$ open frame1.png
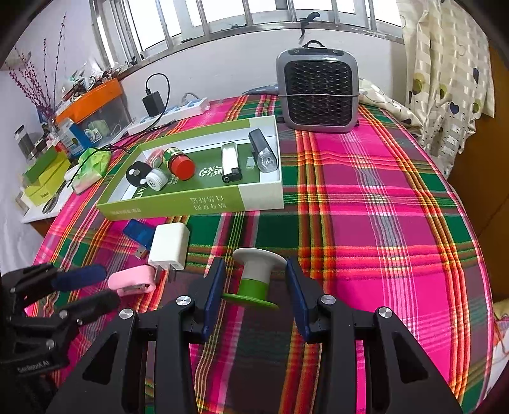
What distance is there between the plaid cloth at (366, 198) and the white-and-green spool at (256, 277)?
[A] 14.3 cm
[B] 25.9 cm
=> [A]
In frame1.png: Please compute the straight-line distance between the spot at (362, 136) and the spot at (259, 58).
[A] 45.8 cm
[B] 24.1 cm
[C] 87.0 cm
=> [A]
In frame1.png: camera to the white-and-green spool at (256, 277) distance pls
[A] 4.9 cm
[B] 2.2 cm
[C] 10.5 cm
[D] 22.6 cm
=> [C]
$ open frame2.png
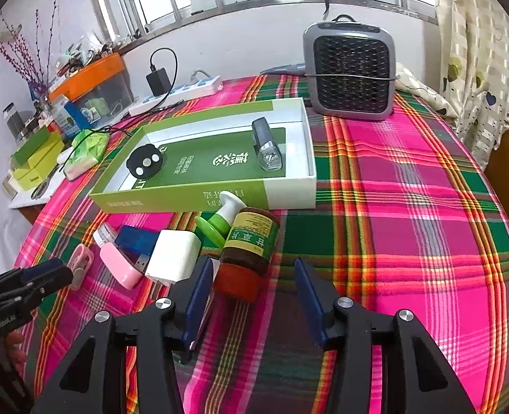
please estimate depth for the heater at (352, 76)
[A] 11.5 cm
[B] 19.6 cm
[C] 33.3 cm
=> [B]
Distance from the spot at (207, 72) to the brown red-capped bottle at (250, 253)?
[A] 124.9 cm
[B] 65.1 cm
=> [B]
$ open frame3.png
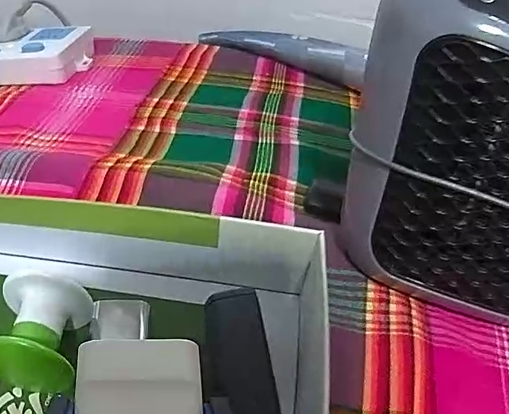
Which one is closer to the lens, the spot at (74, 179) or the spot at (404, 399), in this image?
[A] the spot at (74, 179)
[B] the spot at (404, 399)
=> [B]
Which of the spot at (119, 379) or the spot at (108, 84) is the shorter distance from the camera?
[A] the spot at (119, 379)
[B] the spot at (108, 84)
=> [A]
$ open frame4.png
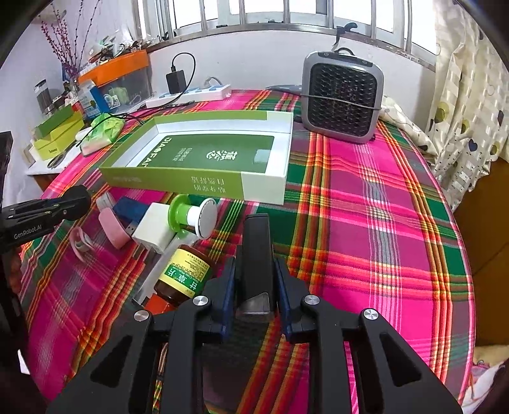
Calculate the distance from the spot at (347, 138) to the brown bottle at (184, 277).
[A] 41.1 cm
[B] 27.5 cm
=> [B]
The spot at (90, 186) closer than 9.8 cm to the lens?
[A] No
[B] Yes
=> [A]
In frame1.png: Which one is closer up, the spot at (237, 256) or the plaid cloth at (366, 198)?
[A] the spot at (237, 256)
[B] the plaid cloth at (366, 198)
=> [A]
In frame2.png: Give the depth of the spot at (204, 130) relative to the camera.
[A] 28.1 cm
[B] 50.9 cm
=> [A]
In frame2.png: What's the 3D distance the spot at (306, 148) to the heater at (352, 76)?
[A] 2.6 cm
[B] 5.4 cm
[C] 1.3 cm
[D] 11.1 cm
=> [D]
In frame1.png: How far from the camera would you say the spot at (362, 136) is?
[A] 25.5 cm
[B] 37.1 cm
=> [A]
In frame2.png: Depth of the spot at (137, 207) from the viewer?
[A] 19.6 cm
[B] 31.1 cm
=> [A]
